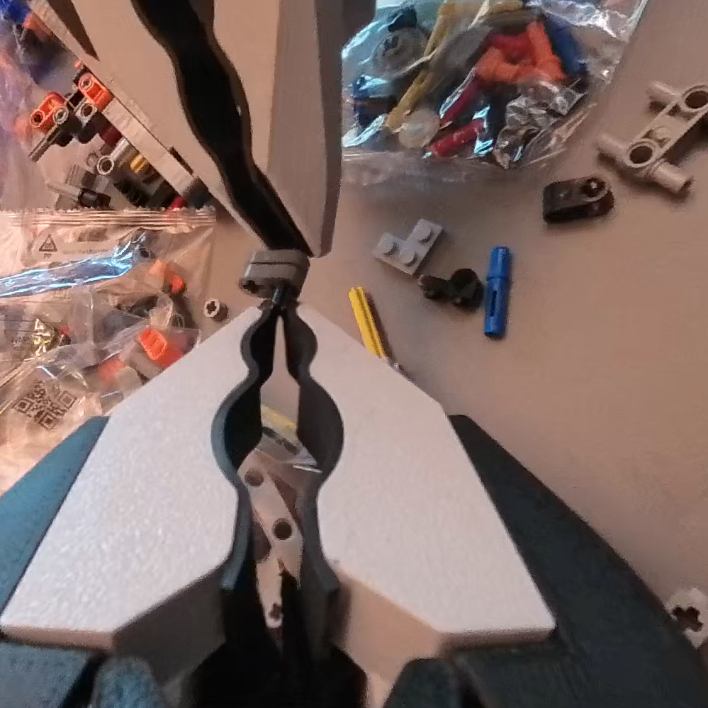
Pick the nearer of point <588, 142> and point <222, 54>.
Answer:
point <222, 54>
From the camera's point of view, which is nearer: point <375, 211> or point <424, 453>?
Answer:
point <424, 453>
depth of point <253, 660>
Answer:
around 14.3 centimetres
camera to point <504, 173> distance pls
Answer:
around 16.8 centimetres
